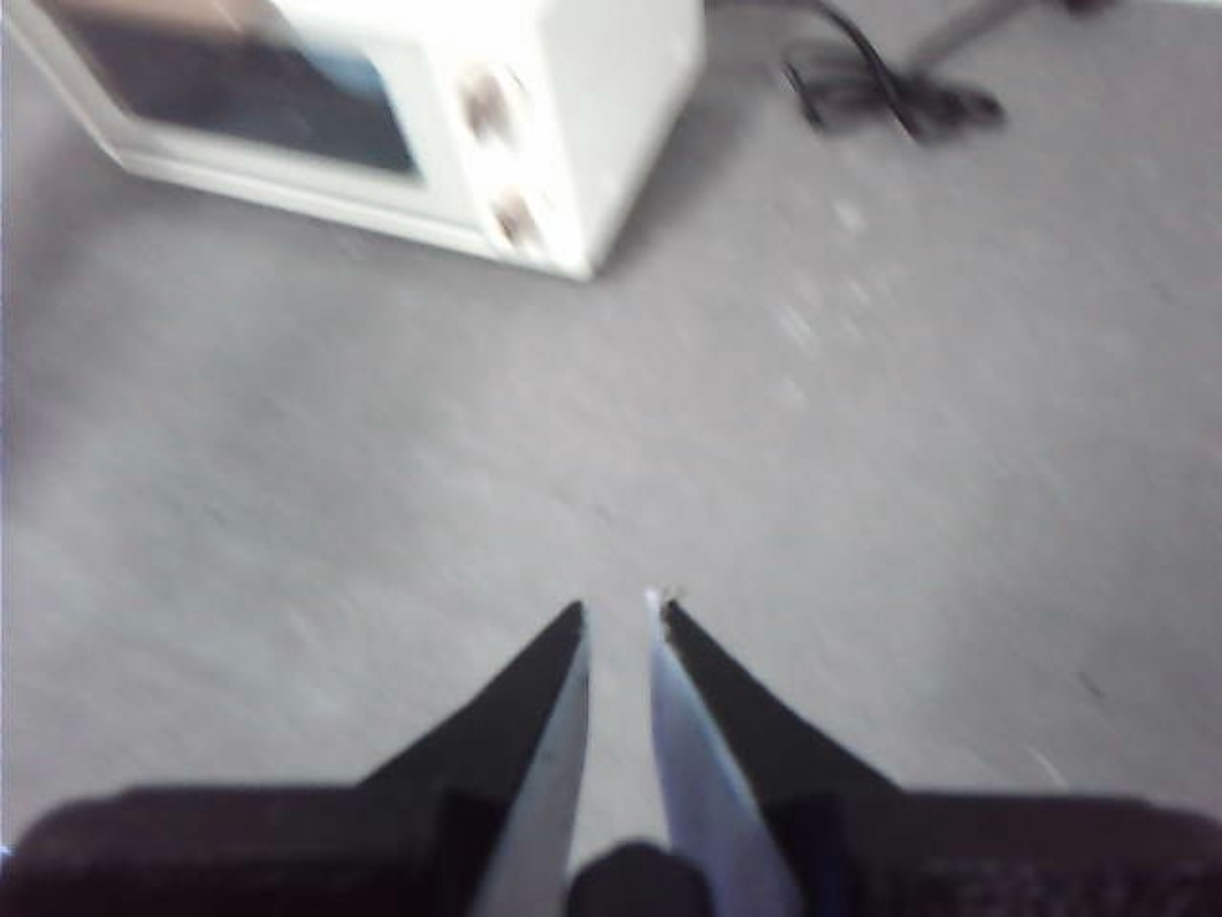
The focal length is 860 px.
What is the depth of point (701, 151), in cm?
59.1
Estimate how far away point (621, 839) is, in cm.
38.9
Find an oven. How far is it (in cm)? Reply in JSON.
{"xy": [411, 106], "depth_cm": 44.2}
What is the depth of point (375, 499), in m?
0.48
